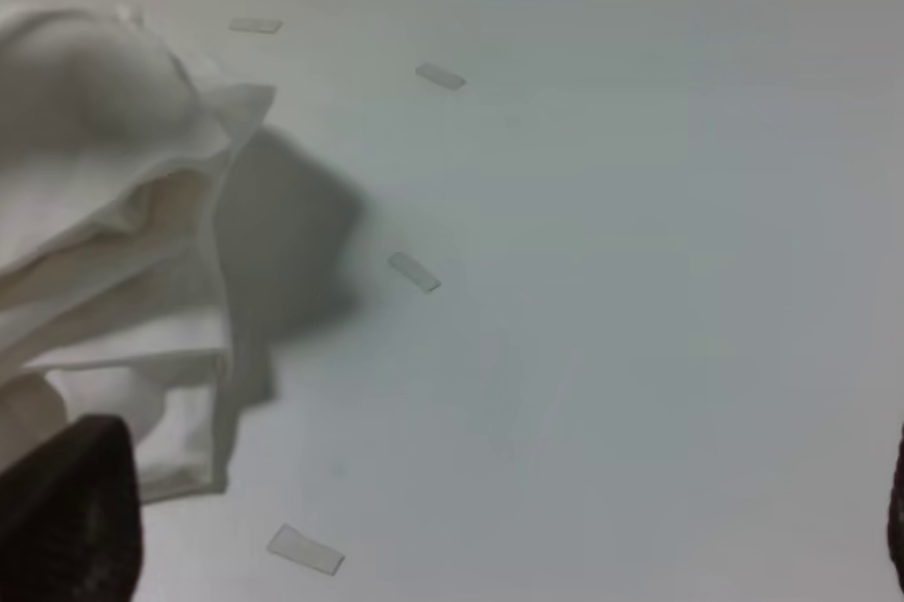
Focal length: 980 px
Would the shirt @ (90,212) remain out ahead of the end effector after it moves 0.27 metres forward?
No
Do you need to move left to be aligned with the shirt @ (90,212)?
Yes
